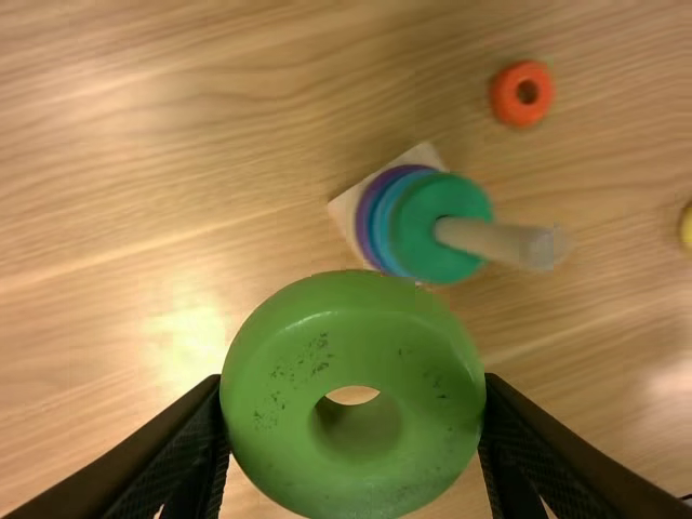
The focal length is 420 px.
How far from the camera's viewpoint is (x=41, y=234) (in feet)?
0.93

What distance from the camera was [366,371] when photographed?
2.95 inches

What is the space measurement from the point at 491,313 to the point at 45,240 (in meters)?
0.33

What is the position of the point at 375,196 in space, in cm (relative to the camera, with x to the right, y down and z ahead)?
(1.6, -3.7, 25.7)

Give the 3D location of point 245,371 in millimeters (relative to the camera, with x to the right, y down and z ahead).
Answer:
(-19, 20, 76)

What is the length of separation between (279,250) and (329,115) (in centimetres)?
10.2

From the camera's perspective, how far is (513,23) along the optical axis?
303 millimetres

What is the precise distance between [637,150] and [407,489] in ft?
1.16

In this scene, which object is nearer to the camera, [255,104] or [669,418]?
[255,104]

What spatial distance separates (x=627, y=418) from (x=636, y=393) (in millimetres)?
24

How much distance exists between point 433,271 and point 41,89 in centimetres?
27.5

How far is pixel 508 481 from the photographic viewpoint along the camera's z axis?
76 millimetres

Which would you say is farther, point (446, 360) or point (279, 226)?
point (279, 226)

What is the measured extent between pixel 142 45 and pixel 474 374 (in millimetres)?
301

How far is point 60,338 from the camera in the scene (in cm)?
29.6

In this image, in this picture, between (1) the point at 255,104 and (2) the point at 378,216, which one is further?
(1) the point at 255,104

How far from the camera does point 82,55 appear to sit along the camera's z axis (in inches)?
10.70

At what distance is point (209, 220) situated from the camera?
29.7 cm

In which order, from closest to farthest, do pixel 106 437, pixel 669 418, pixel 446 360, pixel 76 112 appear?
pixel 446 360, pixel 76 112, pixel 106 437, pixel 669 418

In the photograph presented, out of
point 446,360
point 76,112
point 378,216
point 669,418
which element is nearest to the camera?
point 446,360

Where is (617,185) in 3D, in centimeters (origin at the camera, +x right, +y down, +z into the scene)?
(21.2, -5.7, 33.2)

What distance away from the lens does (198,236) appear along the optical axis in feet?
0.98

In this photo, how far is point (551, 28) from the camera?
1.008 ft
